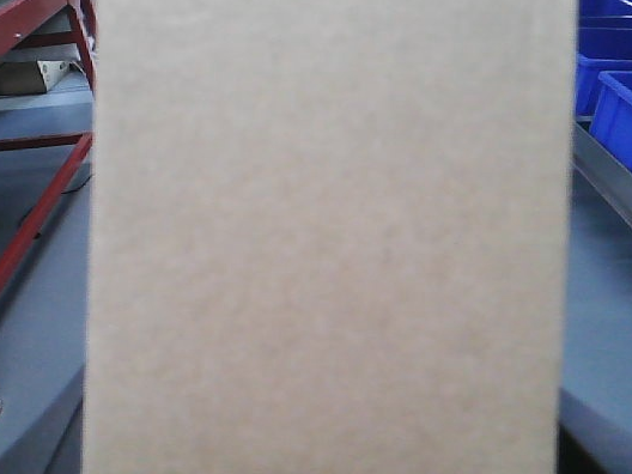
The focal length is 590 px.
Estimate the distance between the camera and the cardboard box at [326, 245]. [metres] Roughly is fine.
About 0.07 m.
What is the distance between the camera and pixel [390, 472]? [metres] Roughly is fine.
About 0.07 m.
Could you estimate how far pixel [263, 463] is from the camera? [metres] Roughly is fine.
About 0.07 m.
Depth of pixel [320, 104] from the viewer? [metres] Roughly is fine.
About 0.07 m.
